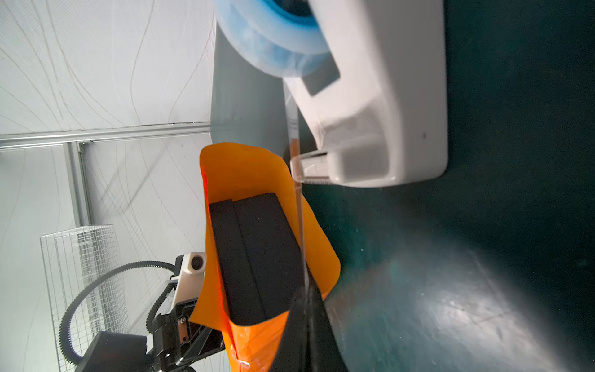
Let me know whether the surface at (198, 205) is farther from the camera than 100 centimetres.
no
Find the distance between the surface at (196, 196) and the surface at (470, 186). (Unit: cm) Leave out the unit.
81.9
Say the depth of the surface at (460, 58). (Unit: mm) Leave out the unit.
73
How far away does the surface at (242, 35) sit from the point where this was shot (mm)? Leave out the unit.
72
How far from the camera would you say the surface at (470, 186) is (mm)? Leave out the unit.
78
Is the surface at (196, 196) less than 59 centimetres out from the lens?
no
